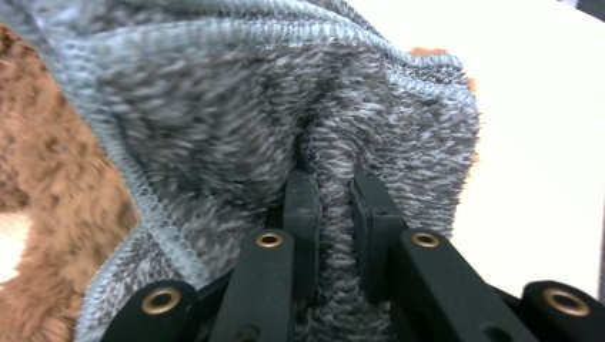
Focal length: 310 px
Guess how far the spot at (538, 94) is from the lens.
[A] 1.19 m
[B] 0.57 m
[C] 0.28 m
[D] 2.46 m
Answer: [C]
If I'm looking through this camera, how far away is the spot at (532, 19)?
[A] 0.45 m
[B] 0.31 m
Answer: [B]
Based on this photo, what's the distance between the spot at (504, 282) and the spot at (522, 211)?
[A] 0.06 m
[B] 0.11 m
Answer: [A]
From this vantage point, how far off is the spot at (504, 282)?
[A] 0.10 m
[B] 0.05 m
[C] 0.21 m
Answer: [C]
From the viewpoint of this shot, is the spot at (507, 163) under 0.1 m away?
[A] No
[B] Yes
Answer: [A]
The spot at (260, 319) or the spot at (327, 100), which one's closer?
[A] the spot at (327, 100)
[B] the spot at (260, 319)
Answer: [B]
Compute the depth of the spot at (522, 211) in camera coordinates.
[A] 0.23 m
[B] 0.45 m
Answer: [A]
